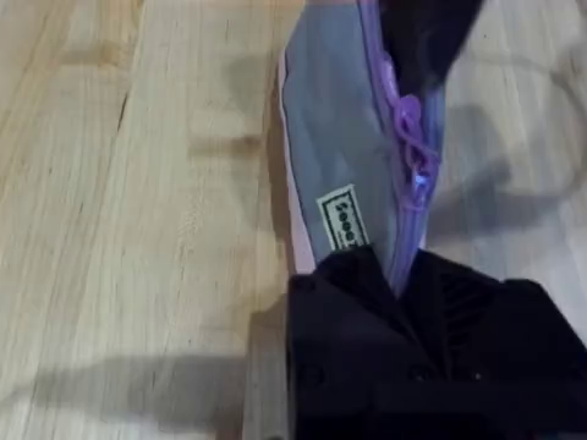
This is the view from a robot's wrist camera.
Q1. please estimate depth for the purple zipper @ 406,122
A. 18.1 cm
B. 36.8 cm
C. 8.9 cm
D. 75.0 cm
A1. A

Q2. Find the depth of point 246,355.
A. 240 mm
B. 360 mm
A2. A

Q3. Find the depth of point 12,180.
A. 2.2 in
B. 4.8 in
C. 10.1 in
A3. C

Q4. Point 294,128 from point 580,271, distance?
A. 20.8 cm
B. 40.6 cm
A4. A

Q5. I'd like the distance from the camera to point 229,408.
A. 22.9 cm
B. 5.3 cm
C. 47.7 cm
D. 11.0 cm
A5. A

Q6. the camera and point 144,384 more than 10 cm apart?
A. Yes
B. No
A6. A

